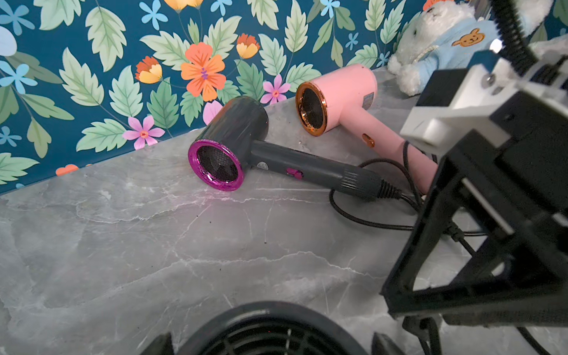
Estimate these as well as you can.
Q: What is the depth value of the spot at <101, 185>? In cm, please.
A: 36.5 centimeters.
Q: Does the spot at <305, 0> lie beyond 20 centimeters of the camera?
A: Yes.
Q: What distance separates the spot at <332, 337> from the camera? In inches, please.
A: 3.0 inches.
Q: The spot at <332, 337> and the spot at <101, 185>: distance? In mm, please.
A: 400 millimeters.
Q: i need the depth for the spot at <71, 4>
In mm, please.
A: 317 millimeters.
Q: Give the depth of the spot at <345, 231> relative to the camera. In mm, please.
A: 302 millimeters.
